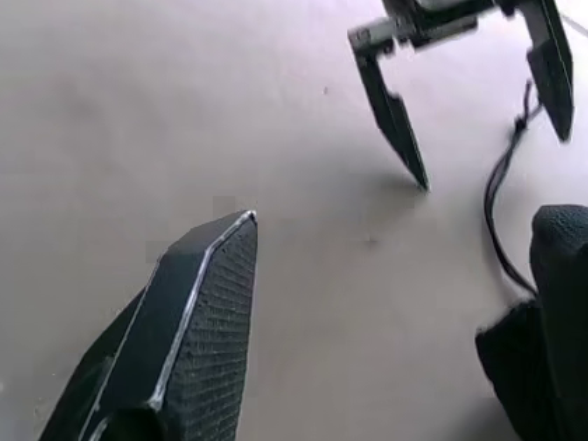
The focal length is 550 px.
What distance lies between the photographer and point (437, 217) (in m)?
0.28

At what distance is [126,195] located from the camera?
1.032 feet

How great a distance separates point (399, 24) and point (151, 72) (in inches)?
7.52

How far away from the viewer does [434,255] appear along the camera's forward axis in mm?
266

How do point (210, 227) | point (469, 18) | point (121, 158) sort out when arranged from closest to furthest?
point (210, 227)
point (469, 18)
point (121, 158)

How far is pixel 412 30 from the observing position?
25.0cm

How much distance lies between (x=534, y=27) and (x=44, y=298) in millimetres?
265

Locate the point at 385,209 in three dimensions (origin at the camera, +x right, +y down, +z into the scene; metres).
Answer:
(0.047, -0.005, 0.286)

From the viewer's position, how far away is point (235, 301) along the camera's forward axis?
0.284 ft

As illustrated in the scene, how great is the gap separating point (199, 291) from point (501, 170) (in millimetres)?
250

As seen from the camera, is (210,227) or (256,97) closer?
(210,227)

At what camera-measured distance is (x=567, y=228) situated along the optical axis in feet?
0.27

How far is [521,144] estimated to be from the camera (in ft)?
0.97

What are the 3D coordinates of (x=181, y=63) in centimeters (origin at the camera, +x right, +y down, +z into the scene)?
(-7.5, -10.5, 38.1)

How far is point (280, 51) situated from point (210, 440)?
334mm

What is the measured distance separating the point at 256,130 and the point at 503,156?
0.14 metres

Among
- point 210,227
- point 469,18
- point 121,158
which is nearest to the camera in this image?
point 210,227

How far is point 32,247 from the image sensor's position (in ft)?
0.99

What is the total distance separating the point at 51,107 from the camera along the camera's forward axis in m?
0.37

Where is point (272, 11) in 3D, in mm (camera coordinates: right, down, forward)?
(-16, -150, 403)

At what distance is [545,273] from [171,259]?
58mm

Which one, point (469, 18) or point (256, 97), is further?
point (256, 97)

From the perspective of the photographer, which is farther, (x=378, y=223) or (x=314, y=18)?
(x=314, y=18)
